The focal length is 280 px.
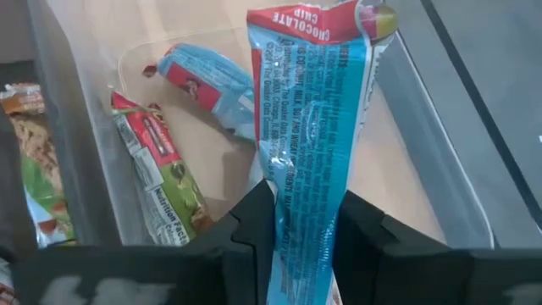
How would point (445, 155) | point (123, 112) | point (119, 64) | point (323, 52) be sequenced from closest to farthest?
point (323, 52), point (123, 112), point (119, 64), point (445, 155)

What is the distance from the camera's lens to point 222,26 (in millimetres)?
204

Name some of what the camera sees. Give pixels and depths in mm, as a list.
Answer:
- blue-and-red bar (306, 145): 81 mm

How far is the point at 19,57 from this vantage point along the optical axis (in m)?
0.15

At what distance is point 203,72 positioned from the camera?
15.8cm

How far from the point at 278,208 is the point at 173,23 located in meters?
0.17

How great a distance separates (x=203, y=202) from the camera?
0.470 feet

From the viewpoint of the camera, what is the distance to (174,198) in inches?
5.28

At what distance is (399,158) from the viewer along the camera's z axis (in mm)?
210

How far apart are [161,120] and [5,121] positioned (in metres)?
0.09

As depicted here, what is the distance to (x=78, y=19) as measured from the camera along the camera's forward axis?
18.0cm

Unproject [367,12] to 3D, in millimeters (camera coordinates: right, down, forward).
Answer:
(26, -37, 72)

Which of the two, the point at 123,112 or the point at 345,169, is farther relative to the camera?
the point at 123,112

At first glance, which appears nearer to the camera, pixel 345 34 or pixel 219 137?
pixel 345 34

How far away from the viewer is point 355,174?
199 millimetres

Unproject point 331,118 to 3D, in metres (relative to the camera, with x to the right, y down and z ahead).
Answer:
(0.018, -0.009, 0.078)

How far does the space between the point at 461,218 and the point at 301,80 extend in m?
0.19

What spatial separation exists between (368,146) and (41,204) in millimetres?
202
